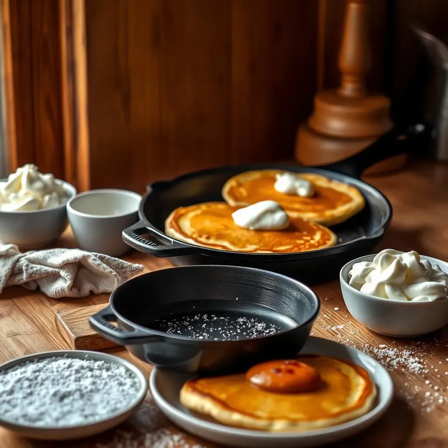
I'm about to grab the white ceramic cup. How wide is it (centimeters)? Return JSON. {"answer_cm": 8.0}
Who is nearer to the camera, the white ceramic cup or the pancake on plate at (285,395)? Return JSON. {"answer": "pancake on plate"}
What's the camera depth reading for the whipped cream swirl at (262,217) (centimeters)? Return JSON. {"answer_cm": 108.5}
I need the length of the whipped cream swirl at (262,217). I need it in centimeters. Return JSON. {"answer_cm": 5.8}
Work out how long the pancake on plate at (285,395) is. I need it in centimeters. Return JSON. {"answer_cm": 14.7}
